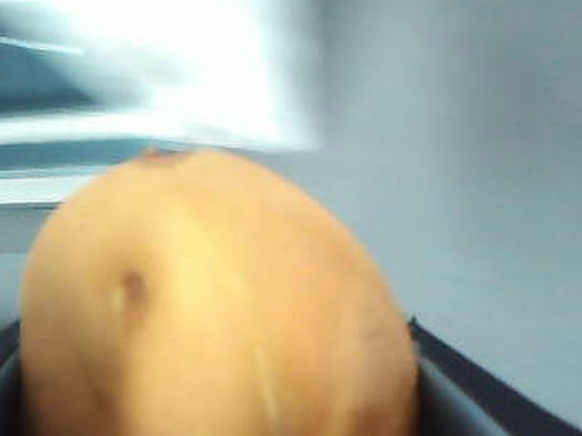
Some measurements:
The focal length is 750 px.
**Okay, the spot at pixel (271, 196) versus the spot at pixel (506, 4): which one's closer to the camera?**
The spot at pixel (271, 196).

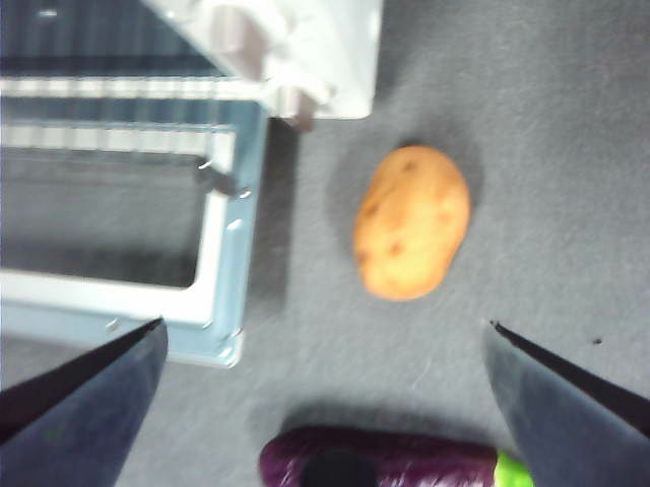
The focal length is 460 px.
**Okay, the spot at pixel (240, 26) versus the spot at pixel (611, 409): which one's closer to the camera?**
The spot at pixel (611, 409).

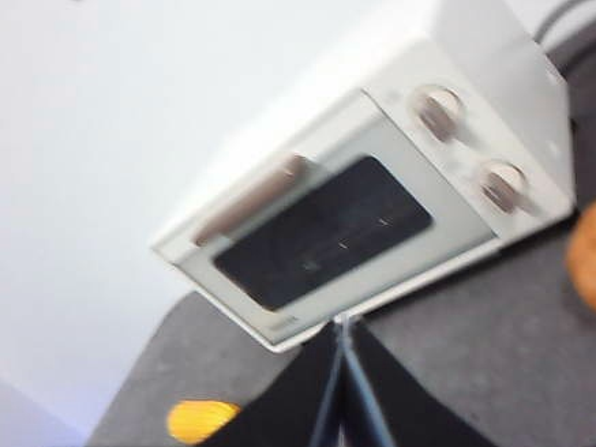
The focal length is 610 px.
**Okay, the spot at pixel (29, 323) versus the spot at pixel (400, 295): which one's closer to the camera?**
The spot at pixel (400, 295).

